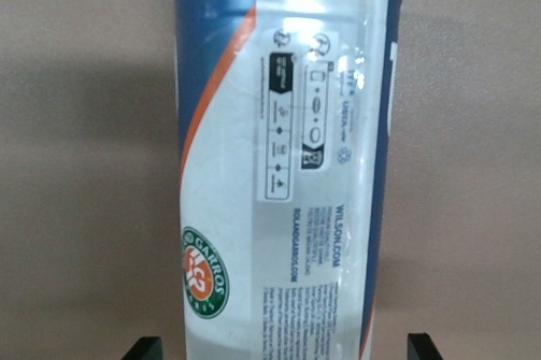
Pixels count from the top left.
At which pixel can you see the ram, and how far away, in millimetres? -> I'd need a view that shows the ram, and this one doesn't.
